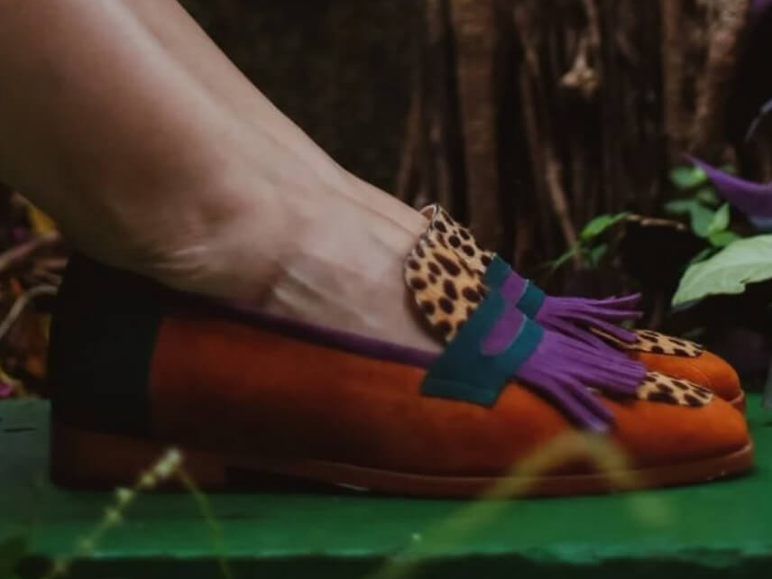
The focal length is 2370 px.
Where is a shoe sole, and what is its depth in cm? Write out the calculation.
Location: (221, 470)
Edges: (55, 461), (747, 470)
Size in pixels = √((747 - 55)² + (470 - 461)²) = 692 px
Actual size ≈ 25.5 cm
Distance = focal length · actual size / size in pixels = 2370 · 25.5 / 692 = 87.3 cm
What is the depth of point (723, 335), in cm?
115.3
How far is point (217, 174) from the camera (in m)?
0.858
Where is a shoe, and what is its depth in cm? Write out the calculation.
Location: (361, 396)
Edges: (49, 372), (745, 425)
Size in pixels = √((745 - 49)² + (425 - 372)²) = 698 px
Actual size ≈ 25.6 cm
Distance = focal length · actual size / size in pixels = 2370 · 25.6 / 698 = 86.9 cm
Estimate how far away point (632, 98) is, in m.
1.304
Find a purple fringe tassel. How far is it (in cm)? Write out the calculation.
Location: (580, 378)
Edges: (524, 363), (635, 392)
Size in pixels = √((635 - 524)² + (392 - 363)²) = 115 px
Actual size ≈ 4.2 cm
Distance = focal length · actual size / size in pixels = 2370 · 4.2 / 115 = 86.6 cm
